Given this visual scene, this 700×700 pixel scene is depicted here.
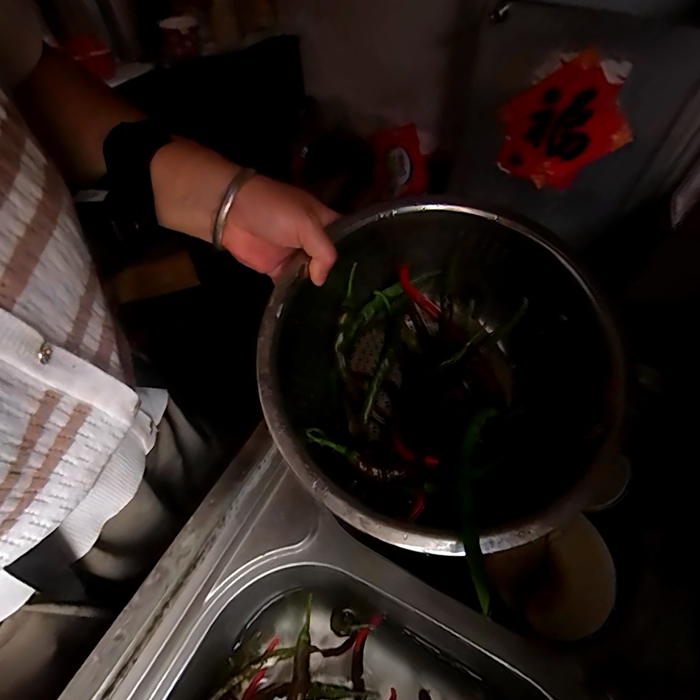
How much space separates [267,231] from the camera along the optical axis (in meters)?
0.27

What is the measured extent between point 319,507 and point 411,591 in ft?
0.36

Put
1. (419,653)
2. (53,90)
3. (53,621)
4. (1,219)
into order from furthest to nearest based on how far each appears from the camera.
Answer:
(419,653), (53,621), (53,90), (1,219)

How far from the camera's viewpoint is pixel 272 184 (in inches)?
10.55

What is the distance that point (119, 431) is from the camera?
0.26m

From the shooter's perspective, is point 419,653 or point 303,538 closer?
point 303,538

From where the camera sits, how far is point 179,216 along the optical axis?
279 millimetres

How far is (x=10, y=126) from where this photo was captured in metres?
0.18

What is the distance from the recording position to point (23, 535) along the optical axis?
0.718 feet

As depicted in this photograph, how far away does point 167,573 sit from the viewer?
0.31 m

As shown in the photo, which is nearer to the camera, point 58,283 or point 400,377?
point 58,283

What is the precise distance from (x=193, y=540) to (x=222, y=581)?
0.05 meters

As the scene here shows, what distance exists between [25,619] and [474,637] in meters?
0.36

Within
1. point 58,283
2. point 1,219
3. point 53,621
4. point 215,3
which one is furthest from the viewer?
point 215,3

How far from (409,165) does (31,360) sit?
1816mm

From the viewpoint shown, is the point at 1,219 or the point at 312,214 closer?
the point at 1,219

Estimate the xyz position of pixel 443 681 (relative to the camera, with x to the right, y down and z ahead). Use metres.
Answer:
(0.095, 0.340, 0.391)

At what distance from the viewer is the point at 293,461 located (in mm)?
244

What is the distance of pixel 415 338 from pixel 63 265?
256mm

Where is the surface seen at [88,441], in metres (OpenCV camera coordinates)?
(-0.167, 0.059, 0.243)

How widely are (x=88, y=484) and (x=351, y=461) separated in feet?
0.58

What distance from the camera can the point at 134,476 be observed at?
1.078ft

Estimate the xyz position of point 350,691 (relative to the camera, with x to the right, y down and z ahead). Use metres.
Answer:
(0.000, 0.336, 0.375)
